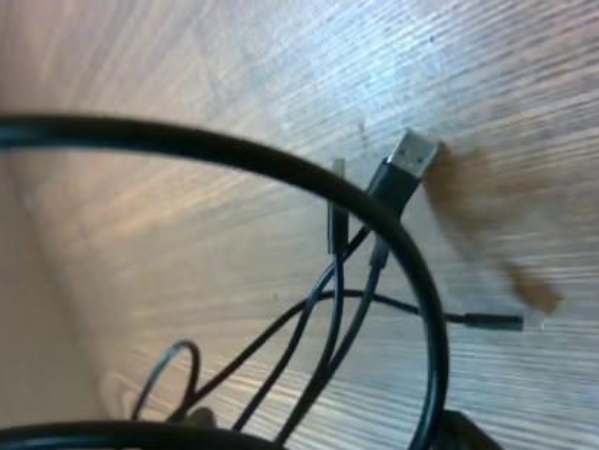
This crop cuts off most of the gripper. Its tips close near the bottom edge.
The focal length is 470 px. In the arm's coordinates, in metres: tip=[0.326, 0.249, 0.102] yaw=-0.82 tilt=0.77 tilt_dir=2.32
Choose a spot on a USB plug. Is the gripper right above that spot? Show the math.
USB plug: at (412, 151)
Spot straight below the gripper: (548, 263)
Error right in the picture ≈ -0.056 m
Error up in the picture ≈ 0.033 m
Picture right, in the arm's axes = (cos(yaw), sin(yaw)) = (cos(-0.82), sin(-0.82)) = (0.682, -0.731)
Picture up, in the arm's axes = (-sin(yaw), cos(yaw)) = (0.731, 0.682)
Move = error right × picture right + error up × picture up = -0.056 × (0.682, -0.731) + 0.033 × (0.731, 0.682) = (-0.014, 0.063) m
Target = tip + move = (0.326, 0.249) + (-0.014, 0.063) = (0.312, 0.312) m
Distance to move = √((-0.014)² + 0.063²) = 0.065 m
Lined up (within 0.02 m)? 0.065 ≥ 0.02, so no
